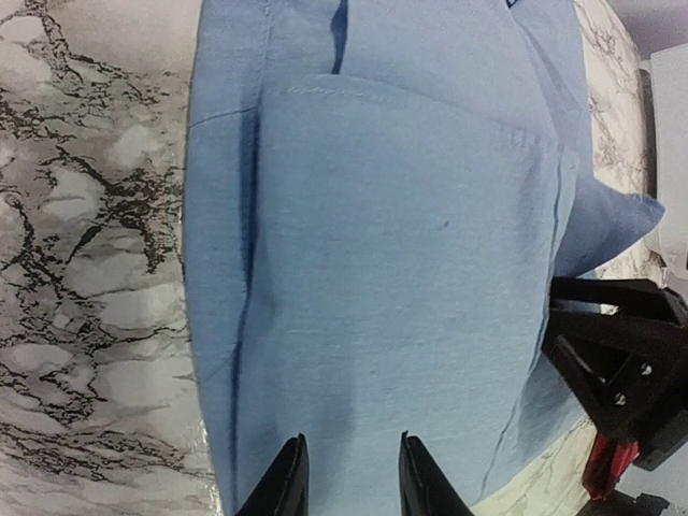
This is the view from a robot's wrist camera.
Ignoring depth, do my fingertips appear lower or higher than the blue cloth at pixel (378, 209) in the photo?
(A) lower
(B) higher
A

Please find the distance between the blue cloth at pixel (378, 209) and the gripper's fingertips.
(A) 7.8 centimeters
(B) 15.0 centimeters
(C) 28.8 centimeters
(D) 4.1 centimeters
A

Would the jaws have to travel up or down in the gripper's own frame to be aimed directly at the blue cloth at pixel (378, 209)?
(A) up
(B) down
A

